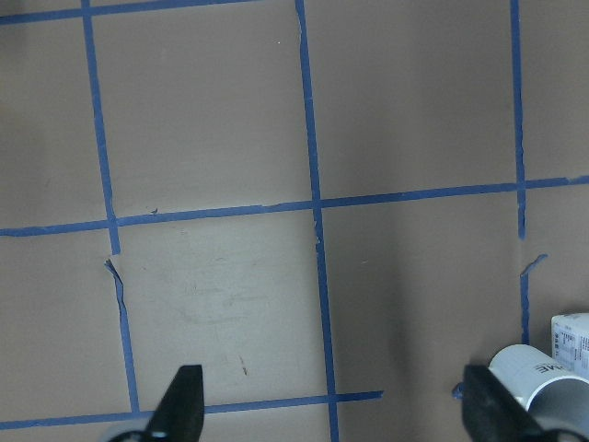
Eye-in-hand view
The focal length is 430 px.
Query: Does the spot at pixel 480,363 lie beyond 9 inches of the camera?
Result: Yes.
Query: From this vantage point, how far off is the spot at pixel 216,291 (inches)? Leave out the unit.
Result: 20.2
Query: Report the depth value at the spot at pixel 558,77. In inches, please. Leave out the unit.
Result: 19.4
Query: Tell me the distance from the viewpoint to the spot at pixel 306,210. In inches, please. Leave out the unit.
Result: 19.8
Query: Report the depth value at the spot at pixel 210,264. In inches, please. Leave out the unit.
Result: 20.0
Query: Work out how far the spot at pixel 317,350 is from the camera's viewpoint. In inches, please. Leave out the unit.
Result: 20.5
